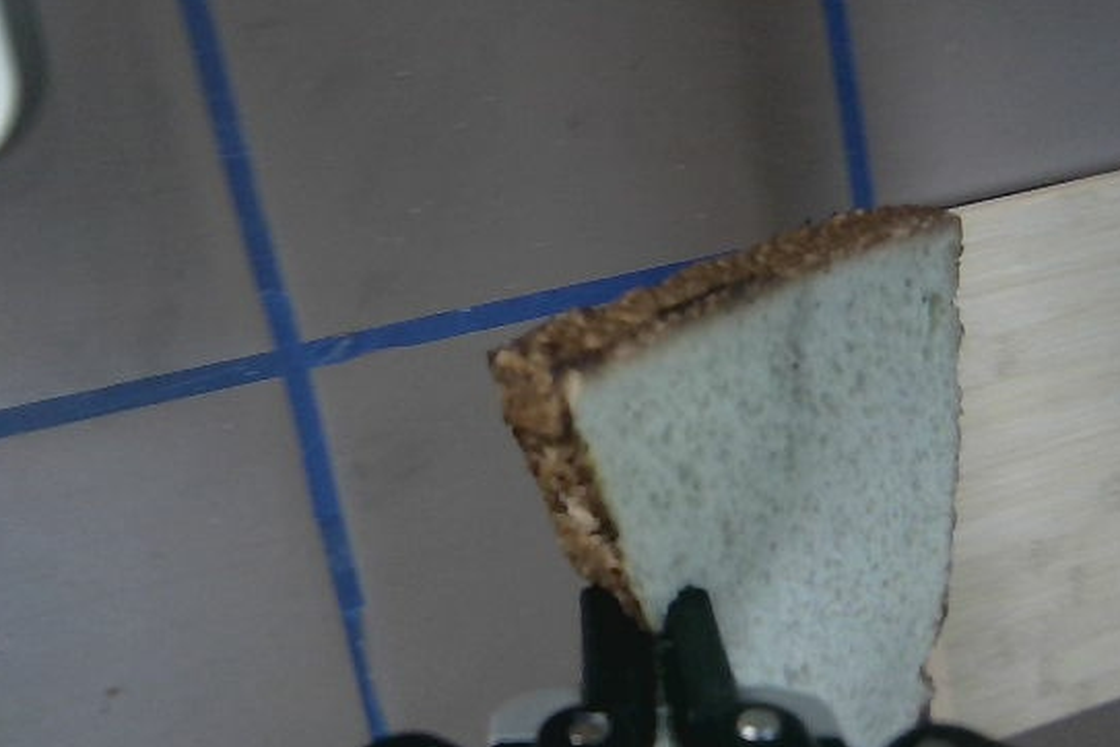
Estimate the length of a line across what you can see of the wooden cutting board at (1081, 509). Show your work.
True span: about 24.0 cm
Edges: (1081, 180), (1081, 708)
Span in the image = 708 - 180 = 528 px
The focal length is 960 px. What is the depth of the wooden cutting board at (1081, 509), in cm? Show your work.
Distance = focal length * true span / span in the image = 960 * 24.0 / 528 = 43.6 cm
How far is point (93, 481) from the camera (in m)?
0.347
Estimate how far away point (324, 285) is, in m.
0.353
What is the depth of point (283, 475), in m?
0.360
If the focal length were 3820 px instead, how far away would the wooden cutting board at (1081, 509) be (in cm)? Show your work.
Distance = focal length * true span / span in the image = 3820 * 24.0 / 528 = 173.6 cm
